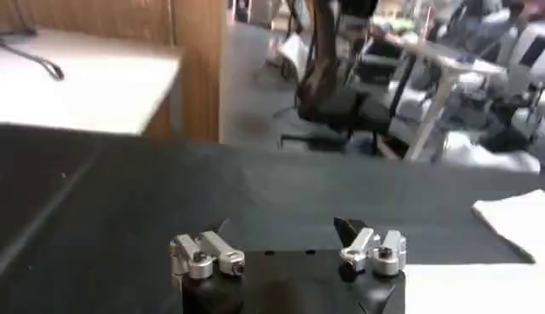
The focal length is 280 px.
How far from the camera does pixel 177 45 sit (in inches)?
37.86

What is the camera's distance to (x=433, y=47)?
5.697 ft

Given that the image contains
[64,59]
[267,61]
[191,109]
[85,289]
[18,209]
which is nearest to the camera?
[85,289]

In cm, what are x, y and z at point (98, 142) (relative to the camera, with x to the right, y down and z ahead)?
(-27.3, -2.2, 44.2)

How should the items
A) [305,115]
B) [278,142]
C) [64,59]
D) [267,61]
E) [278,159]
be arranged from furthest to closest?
[267,61] > [278,142] > [305,115] > [64,59] > [278,159]

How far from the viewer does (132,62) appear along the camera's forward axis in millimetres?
776

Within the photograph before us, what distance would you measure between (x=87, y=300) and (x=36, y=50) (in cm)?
80.0

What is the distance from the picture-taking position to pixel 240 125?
7.664 feet

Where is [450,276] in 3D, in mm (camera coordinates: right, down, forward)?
(207, 138, 322)

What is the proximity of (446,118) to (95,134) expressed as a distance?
10.147 feet

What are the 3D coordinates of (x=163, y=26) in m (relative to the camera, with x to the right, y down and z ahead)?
(-0.368, -0.444, 0.954)

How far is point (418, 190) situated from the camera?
17.65 inches

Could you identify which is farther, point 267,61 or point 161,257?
point 267,61

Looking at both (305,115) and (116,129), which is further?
(305,115)

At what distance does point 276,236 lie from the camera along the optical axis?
0.339 metres

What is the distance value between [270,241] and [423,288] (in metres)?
0.176

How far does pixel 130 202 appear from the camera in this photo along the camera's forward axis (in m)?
0.352

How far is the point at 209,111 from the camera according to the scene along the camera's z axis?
3.389ft

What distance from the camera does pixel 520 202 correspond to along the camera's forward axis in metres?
0.454

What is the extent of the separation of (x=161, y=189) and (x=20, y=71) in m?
0.551

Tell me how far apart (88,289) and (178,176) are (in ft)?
0.582

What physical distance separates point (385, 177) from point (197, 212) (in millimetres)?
308

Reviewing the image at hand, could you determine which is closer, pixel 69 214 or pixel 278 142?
pixel 69 214
